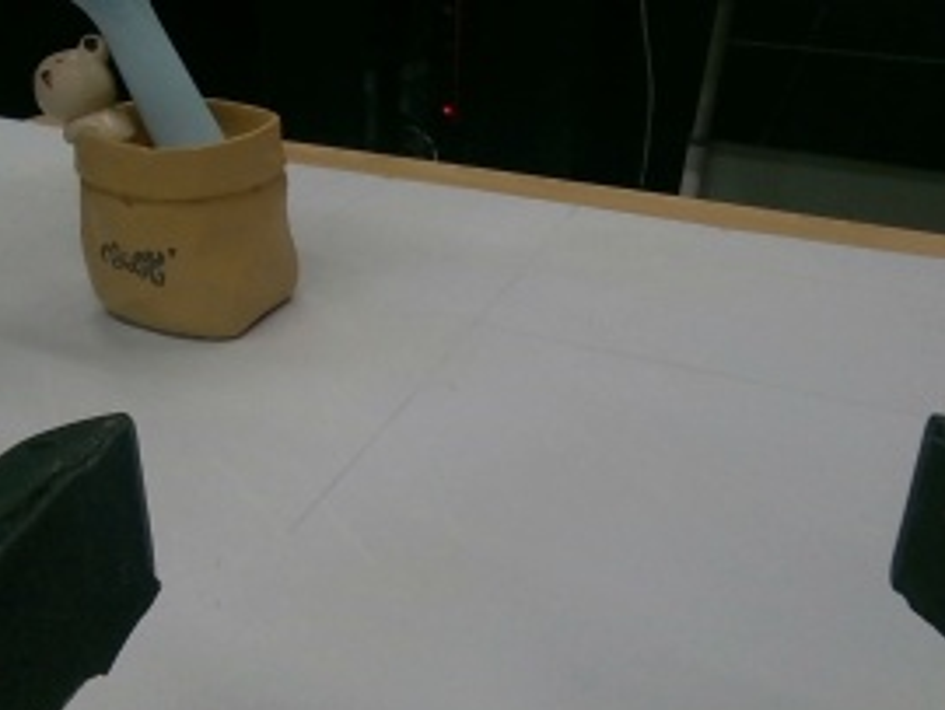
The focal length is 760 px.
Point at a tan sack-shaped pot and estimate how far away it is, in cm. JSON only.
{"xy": [187, 239], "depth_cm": 27.7}
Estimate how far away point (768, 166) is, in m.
1.560
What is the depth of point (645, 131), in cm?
161.9
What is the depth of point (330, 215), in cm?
41.6
